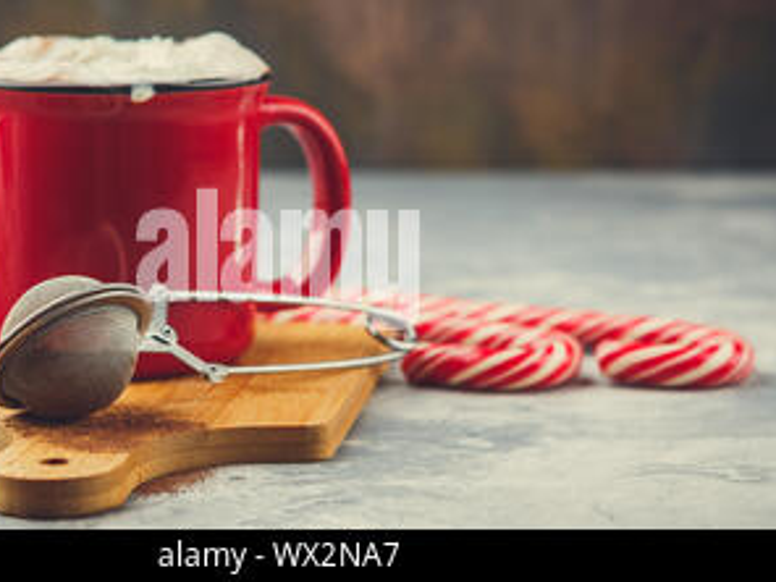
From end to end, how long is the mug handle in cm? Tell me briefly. Estimated 5.5 cm.
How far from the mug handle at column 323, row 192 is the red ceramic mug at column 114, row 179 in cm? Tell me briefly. ~8.2 cm
